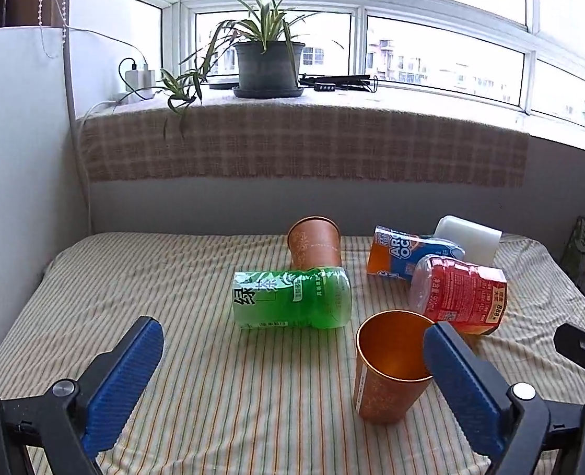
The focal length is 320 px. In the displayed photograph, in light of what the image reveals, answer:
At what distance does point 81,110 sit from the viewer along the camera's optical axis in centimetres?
50.8

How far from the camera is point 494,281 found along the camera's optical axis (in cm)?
28.7

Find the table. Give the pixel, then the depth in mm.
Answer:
(184,396), 258 mm

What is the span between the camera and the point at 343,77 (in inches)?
32.91

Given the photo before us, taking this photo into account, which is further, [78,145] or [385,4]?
[385,4]

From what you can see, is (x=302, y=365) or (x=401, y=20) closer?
(x=302, y=365)

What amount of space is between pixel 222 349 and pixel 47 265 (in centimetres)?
40.0

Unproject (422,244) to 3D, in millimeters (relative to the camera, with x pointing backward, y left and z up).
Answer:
(-378, -162, -9)

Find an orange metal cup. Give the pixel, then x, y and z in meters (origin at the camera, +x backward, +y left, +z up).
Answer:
(387, 379), at (-0.193, -0.063, -0.095)

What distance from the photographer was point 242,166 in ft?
1.822

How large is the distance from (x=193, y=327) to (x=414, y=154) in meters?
0.470

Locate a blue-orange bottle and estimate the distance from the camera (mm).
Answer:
(409, 251), 379 mm

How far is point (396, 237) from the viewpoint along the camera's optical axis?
0.392m

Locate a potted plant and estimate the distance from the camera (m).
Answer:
(267, 57), 0.545 m

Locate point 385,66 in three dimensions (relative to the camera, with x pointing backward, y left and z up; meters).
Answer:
(-1.155, -0.383, 0.705)

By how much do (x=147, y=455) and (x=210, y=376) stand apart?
0.101 m

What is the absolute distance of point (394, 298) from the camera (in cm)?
38.3

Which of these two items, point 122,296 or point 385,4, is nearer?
point 122,296

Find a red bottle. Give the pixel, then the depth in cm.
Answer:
(461, 293), 28.4 cm

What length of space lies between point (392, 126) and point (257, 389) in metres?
0.469

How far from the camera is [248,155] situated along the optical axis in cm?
54.7

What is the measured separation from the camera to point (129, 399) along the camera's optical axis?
79 mm

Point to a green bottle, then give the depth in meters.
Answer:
[291, 297], 0.309 meters
